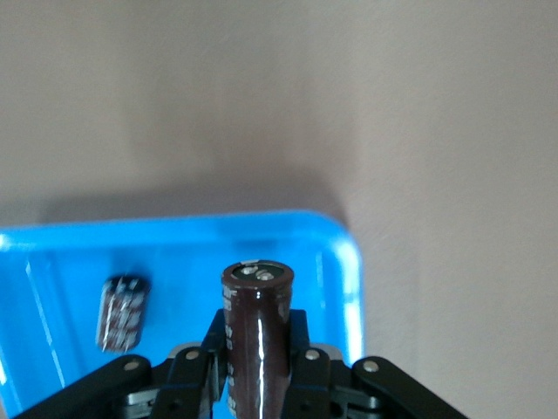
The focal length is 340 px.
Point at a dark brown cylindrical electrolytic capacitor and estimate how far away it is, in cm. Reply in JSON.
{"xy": [256, 285], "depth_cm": 12.8}
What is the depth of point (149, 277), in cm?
24.2
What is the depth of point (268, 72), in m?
0.20
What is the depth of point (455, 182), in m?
0.21
